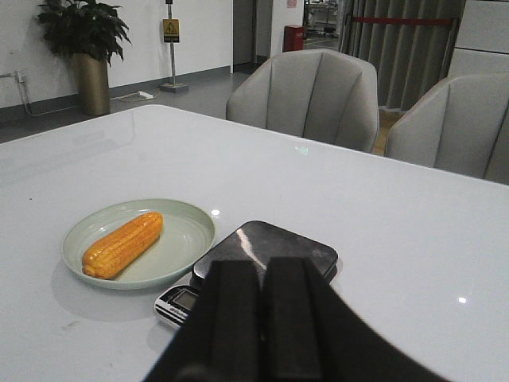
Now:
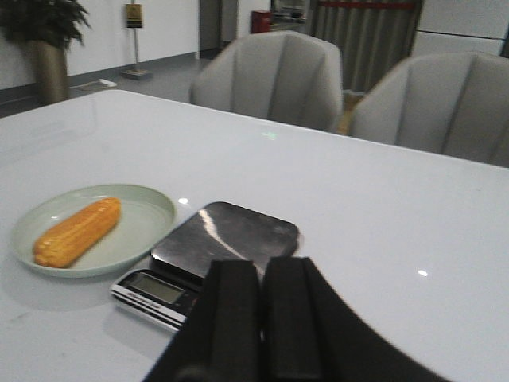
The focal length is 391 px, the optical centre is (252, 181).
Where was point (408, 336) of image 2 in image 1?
[448, 368]
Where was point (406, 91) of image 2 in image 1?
[444, 113]
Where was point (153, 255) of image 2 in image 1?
[194, 271]
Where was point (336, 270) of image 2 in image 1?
[374, 295]
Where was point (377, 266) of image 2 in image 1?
[416, 293]
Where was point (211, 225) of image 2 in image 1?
[249, 244]
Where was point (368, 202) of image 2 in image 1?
[406, 226]
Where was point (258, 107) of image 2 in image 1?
[293, 125]
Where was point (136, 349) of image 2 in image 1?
hidden
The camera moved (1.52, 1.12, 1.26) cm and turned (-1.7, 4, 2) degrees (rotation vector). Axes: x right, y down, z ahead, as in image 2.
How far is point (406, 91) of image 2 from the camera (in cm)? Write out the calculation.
Match in image 1: (444, 113)
Lens distortion: small
Corrected for the turn = (444, 113) rotated by (1.7, -4, -2) degrees = (410, 97)
Shift in y = 97 - 91 = 6 px, too small to triangulate
Depth ≈ 105.8 cm
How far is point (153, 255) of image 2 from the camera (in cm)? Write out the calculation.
Match in image 1: (194, 271)
Lens distortion: small
Corrected for the turn = (194, 271) rotated by (1.7, -4, -2) degrees = (169, 262)
Shift in x = 169 - 153 = 16 px
Pixels from centre = 169 - 252 = -83 px
Depth = (focal length · move right - pixels from centre · move ahead) / shift = (391 · 1.52 - (-83) · 1.26) / 16 = (594.32 - (-104.58)) / 16 = 698.9 / 16 = 43.7 cm
